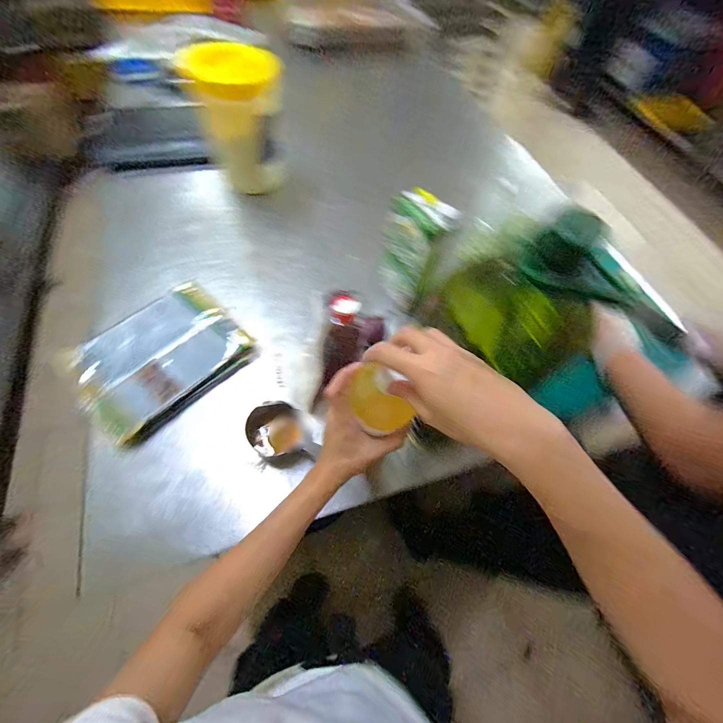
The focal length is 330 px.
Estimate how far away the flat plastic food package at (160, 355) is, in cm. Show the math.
Edge pixels: (87, 412), (225, 308)
Physical size ≈ 28.5 cm
Apparent size = √((225 - 87)² + (412 - 308)²) = 173 px
Depth = focal length · physical size / apparent size = 330 · 28.5 / 173 = 54.4 cm
